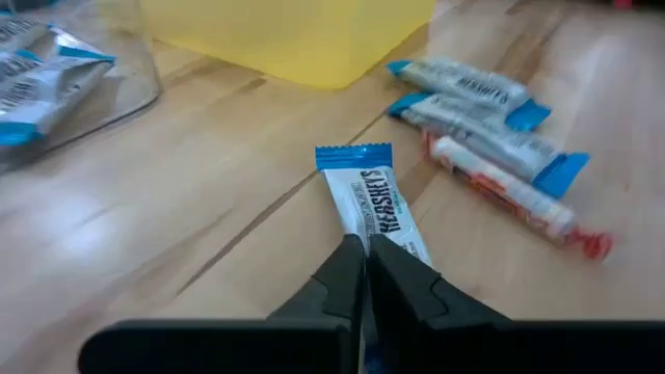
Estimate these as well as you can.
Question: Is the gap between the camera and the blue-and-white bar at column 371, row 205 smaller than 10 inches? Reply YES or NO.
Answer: YES

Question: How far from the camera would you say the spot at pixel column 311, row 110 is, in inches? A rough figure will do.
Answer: 7

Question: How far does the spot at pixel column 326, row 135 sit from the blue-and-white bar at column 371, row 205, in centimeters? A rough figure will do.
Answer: 6

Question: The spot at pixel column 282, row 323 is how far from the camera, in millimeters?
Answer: 36

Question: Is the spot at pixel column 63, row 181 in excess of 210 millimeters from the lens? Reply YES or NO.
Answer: NO

